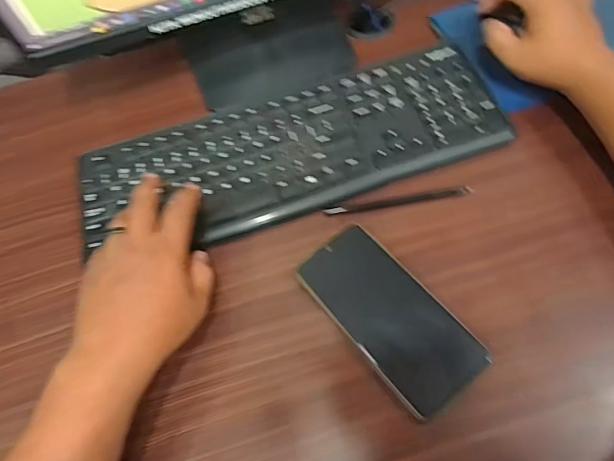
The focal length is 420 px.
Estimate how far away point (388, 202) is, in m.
0.41
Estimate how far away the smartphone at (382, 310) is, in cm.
35.1
